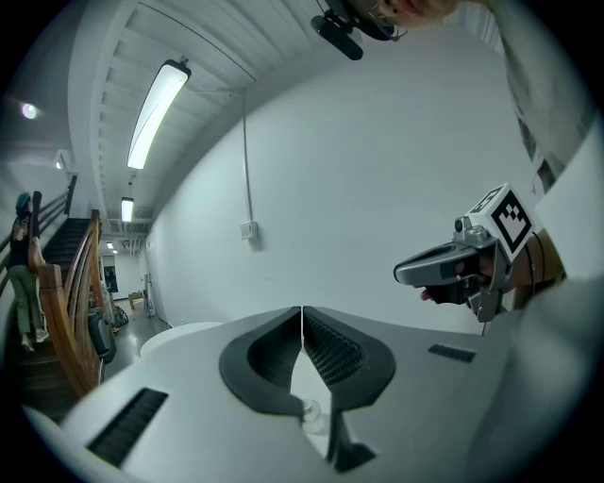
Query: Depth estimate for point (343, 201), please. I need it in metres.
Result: 0.523m.
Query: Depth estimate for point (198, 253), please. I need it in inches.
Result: 42.1in.
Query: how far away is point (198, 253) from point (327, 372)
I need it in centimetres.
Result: 135.1cm.
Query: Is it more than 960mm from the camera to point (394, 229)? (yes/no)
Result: No.
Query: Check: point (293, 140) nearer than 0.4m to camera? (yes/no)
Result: No.
